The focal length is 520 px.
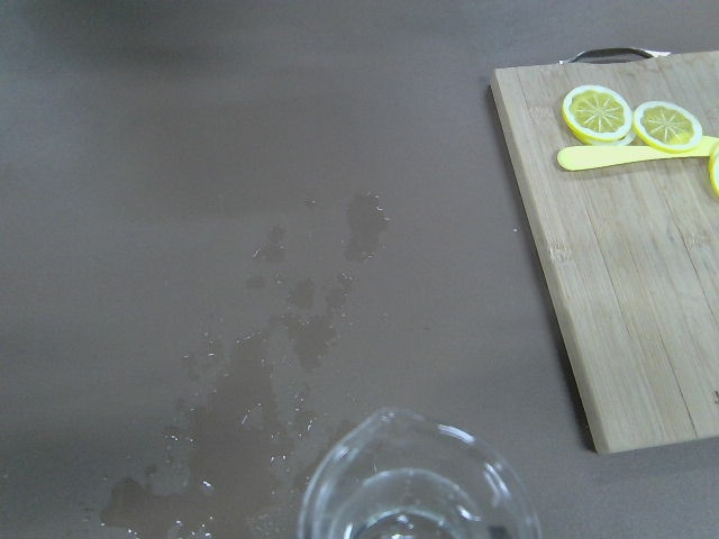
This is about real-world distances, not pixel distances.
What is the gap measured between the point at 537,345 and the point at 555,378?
27 mm

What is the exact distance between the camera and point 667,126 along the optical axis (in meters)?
0.436

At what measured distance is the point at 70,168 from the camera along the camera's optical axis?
43.1 centimetres

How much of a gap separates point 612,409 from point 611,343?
47mm

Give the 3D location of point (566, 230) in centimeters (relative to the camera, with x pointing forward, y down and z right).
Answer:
(40.4, -2.9, 16.0)

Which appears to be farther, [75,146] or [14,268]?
[75,146]

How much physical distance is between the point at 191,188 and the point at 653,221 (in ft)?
1.219

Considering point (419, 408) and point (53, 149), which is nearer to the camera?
point (419, 408)

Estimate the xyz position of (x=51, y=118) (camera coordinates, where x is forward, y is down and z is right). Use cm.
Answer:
(45.1, -13.0, -26.9)

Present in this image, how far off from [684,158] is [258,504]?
1.403ft

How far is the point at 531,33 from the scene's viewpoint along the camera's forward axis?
509 millimetres

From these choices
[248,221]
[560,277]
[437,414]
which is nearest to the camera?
[437,414]

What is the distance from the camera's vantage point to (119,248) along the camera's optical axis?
1.327ft

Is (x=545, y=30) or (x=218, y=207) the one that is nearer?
(x=218, y=207)

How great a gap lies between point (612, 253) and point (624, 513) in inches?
7.23

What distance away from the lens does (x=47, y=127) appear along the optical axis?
0.447 m

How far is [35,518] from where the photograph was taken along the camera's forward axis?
329mm

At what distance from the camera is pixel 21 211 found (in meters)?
0.414

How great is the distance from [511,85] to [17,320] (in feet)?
1.446

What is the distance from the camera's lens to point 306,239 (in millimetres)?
413

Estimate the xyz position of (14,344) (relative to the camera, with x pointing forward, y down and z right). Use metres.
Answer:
(0.372, 0.055, -0.249)

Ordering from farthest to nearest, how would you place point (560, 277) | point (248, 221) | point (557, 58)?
point (557, 58), point (248, 221), point (560, 277)

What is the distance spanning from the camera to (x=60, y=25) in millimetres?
493
